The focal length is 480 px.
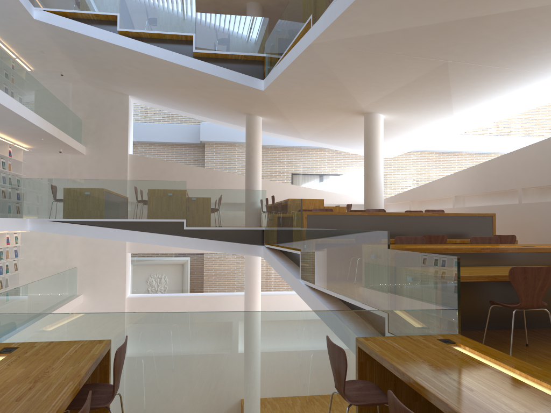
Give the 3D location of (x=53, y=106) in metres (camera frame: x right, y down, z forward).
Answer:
(-5.03, -2.26, 10.81)

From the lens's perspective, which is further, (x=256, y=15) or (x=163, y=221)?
(x=256, y=15)

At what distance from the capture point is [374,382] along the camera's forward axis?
321 centimetres

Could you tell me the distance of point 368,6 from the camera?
5.31 metres

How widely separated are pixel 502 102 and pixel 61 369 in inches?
338

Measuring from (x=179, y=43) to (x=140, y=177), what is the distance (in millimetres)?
4977

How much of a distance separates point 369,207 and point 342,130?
9.72 ft

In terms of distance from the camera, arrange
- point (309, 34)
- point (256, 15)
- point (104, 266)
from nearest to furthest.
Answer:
point (309, 34), point (256, 15), point (104, 266)

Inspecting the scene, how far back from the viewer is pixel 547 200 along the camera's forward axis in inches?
313

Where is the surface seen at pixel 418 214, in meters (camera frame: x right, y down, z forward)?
(2.26, 0.13, 7.53)

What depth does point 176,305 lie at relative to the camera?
1374cm

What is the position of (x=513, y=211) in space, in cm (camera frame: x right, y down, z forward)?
(422, 9, 847)

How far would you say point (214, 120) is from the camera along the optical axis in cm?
1435

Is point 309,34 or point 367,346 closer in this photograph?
point 367,346

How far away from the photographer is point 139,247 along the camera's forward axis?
13638mm

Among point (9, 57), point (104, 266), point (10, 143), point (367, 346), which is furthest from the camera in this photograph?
point (104, 266)

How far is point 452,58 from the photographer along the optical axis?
6815mm

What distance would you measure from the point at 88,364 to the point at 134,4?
28.3 feet

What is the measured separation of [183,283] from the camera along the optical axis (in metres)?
14.0

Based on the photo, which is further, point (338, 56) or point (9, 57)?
point (9, 57)

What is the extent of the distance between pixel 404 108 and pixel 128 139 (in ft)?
25.7

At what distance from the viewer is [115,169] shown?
44.3ft

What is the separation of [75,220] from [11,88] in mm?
2592
